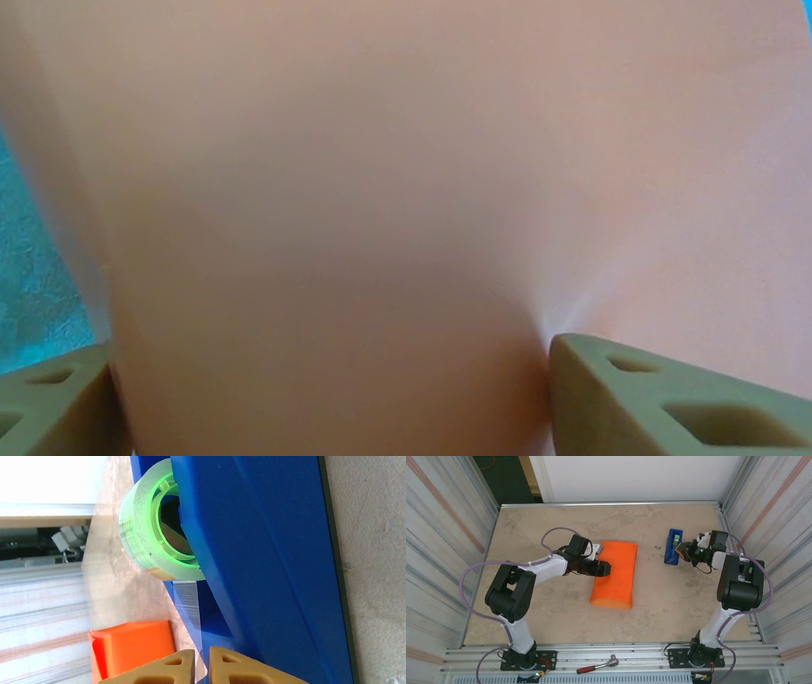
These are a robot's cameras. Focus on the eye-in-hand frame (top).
lateral/vertical alignment correction for the paper located at column 351, row 91
In m, please. -> About 0.003 m right and 0.037 m up.
How far to go forward till I'm level with the paper located at column 351, row 91? In m, please. -> 0.024 m ahead.
